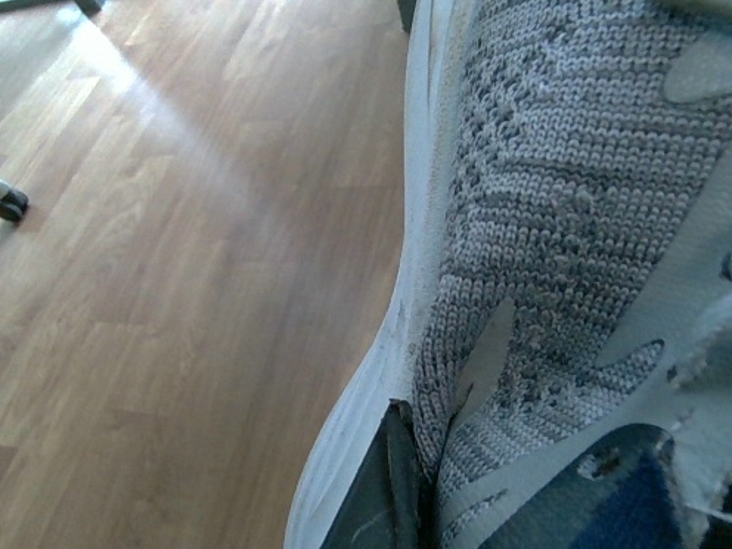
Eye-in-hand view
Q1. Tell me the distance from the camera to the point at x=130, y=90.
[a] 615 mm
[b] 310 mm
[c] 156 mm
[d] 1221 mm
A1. d

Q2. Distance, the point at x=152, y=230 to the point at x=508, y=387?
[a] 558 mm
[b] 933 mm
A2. b

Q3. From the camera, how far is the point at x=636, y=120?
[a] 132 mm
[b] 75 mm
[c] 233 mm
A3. b

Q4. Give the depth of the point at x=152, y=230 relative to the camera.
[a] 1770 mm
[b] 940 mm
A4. b

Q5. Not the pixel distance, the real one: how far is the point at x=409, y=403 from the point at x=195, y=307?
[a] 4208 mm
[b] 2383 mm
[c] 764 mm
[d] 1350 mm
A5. c

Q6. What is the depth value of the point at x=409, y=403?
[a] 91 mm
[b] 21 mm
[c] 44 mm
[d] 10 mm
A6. a

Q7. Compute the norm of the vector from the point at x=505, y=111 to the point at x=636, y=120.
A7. 20 mm

